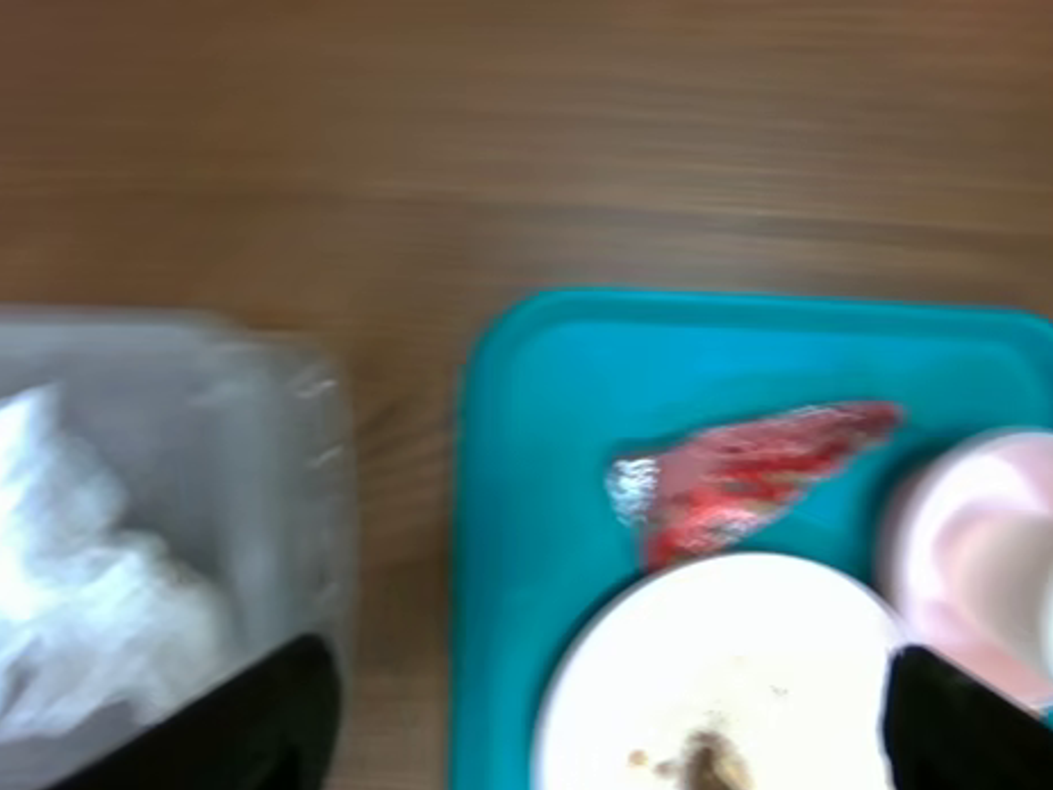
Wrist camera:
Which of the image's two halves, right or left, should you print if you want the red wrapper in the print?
right

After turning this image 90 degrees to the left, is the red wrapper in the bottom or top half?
top

